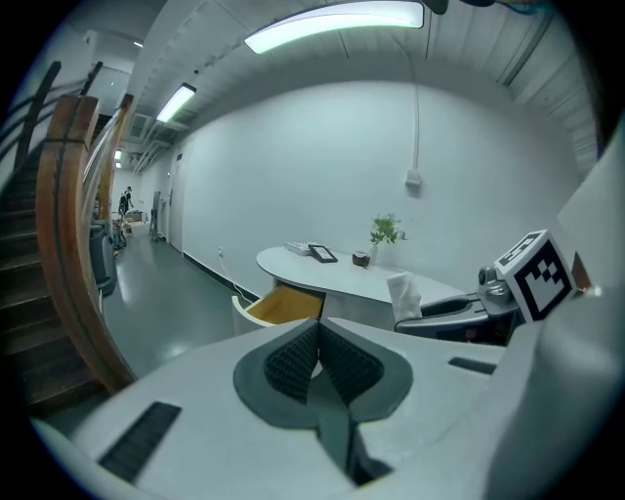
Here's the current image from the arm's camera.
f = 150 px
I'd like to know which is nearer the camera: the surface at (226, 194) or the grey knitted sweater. I don't see a grey knitted sweater.
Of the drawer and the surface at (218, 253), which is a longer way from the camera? The surface at (218, 253), by depth.
